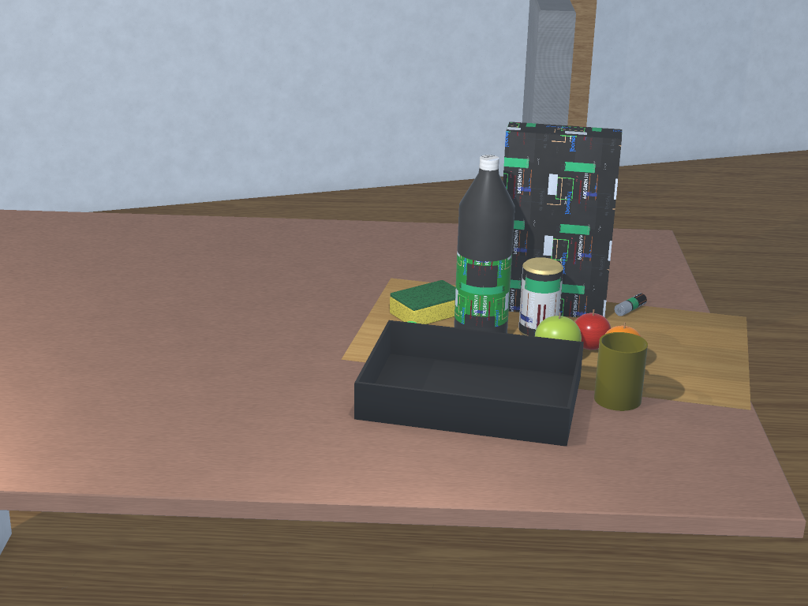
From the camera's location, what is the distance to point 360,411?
1823mm

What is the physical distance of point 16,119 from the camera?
4668 millimetres

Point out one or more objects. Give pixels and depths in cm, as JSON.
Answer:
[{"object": "sponge", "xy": [424, 303], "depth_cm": 211.7}, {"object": "bin", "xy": [471, 374], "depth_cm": 196.1}]

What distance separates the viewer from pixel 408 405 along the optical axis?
1802 mm

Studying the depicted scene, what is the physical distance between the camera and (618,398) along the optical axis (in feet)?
6.110

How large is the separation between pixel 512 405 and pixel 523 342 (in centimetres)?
21.5

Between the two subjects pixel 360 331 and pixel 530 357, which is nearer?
pixel 530 357

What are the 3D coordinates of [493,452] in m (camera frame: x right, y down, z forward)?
(0.124, 0.208, 1.754)

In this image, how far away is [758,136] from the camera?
5734 millimetres

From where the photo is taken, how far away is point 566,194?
208.3cm

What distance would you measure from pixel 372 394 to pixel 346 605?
3.457ft

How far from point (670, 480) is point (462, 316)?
0.481m

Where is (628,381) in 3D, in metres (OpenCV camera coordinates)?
(0.329, 0.115, 1.851)

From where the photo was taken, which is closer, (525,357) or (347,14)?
(525,357)

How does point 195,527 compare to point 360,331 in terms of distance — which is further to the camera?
point 195,527

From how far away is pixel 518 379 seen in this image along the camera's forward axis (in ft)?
6.396

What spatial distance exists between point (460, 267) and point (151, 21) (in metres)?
3.024

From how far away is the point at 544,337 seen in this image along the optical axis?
1988mm
